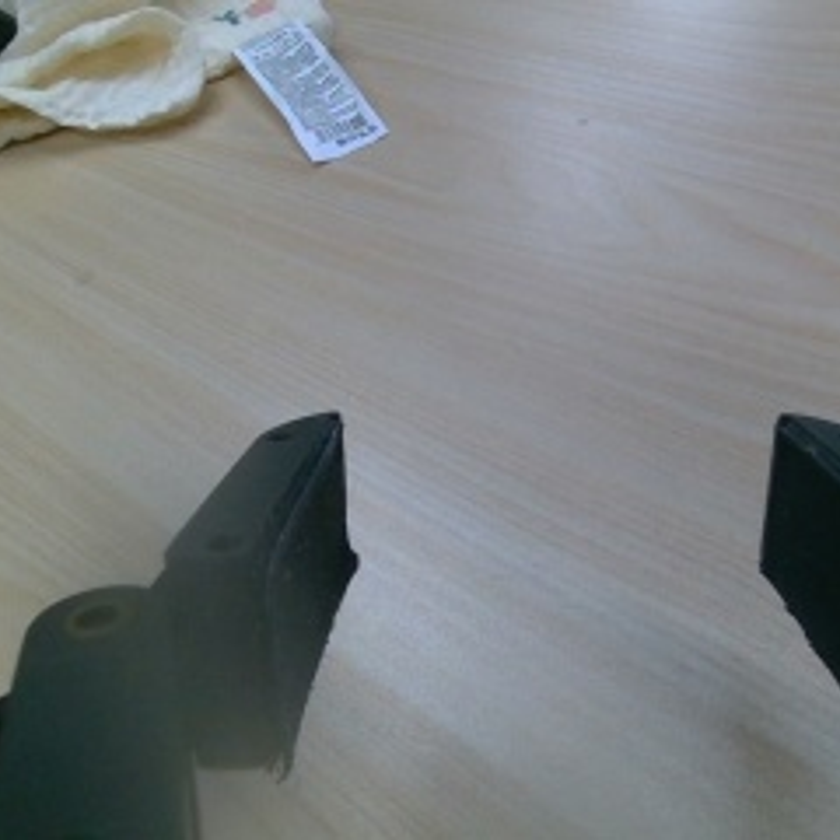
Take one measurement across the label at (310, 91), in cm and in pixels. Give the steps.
Real size ≈ 2.7 cm
Edge pixels: (280, 113), (340, 70)
Size in the image = √((340 − 280)² + (113 − 70)²) = 74 px
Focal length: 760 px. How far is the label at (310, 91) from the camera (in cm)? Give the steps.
Depth = focal length × real size ÷ size in the image = 760 × 2.7 ÷ 74 = 27.7 cm
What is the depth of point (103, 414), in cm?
19.1
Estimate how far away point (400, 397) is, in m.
0.179
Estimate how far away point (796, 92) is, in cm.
23.1
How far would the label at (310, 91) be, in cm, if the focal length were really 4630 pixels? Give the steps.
Depth = focal length × real size ÷ size in the image = 4630 × 2.7 ÷ 74 = 168.9 cm
